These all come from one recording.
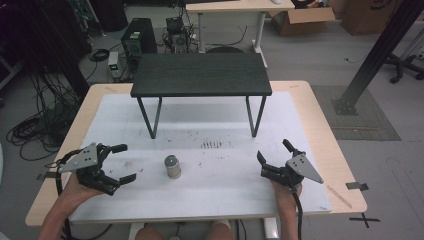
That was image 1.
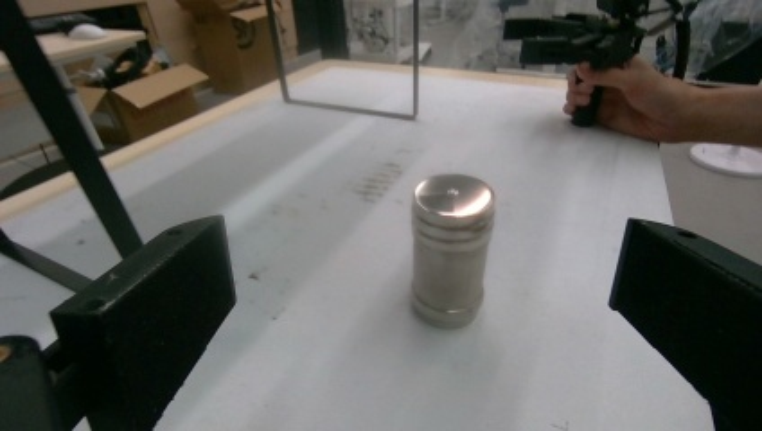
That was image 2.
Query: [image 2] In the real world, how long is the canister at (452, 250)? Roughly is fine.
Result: 3 inches
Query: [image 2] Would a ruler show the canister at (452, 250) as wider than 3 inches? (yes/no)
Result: No
